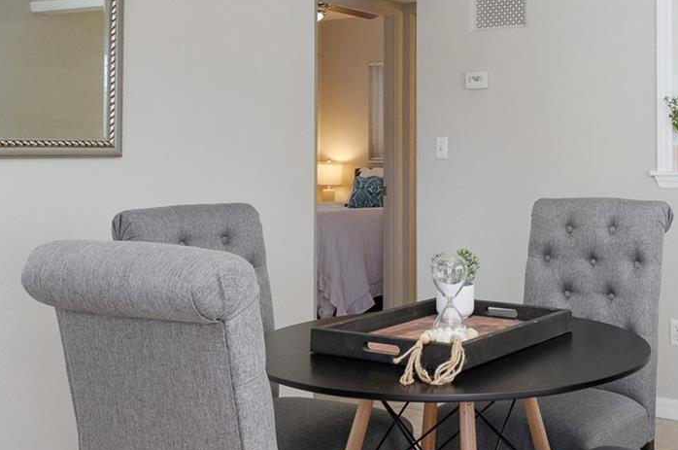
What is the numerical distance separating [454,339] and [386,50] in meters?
3.92

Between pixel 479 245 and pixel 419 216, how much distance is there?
0.39 meters

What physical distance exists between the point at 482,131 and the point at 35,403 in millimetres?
2341

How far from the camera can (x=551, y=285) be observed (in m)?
2.70

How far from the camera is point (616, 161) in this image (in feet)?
13.1

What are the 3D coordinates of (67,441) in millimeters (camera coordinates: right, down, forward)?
(-853, 692, 3178)

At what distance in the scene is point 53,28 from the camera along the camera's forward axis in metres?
3.01

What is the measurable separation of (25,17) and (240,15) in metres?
0.87

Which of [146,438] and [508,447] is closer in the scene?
[146,438]

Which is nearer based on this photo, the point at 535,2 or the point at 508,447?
the point at 508,447

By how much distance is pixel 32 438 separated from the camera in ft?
10.1

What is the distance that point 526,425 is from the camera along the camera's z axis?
90.8 inches

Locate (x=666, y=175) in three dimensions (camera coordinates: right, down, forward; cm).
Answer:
(143, -21, 382)

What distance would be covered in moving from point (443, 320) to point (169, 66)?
5.54 feet

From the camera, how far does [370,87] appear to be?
8519 mm

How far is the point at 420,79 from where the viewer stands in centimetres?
467

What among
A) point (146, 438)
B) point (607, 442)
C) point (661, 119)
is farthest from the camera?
point (661, 119)

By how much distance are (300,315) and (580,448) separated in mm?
1830

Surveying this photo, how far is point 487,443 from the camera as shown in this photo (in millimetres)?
2494

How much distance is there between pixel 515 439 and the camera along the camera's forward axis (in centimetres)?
238

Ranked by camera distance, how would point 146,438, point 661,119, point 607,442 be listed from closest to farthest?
point 146,438
point 607,442
point 661,119

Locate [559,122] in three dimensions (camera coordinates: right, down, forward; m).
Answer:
(1.03, -0.48, 4.16)
